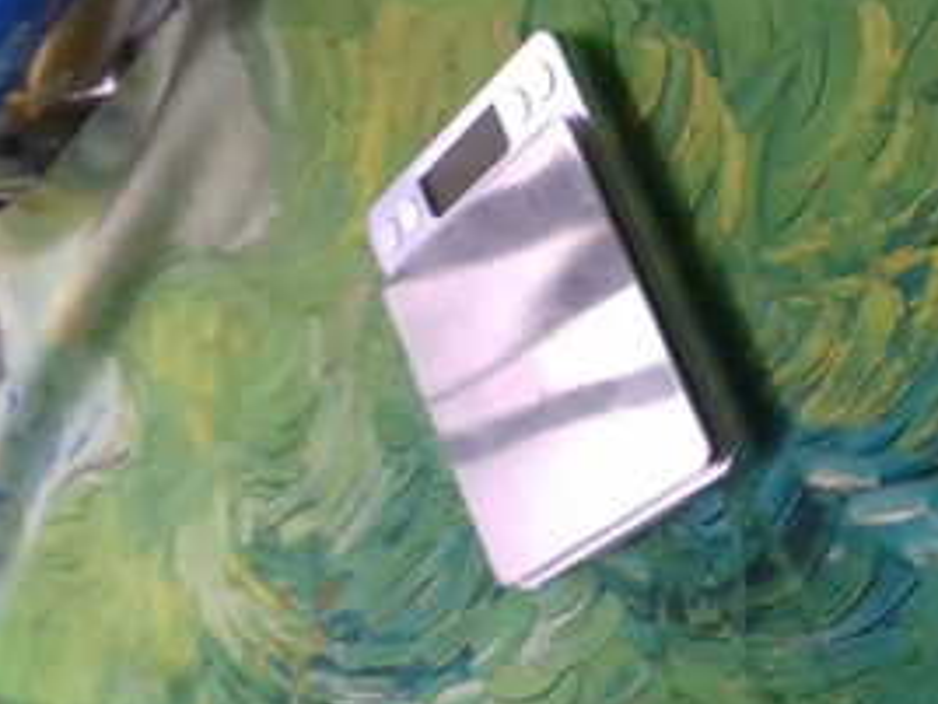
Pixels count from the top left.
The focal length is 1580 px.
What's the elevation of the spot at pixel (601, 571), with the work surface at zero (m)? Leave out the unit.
0.000

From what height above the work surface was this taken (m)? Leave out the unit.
0.288

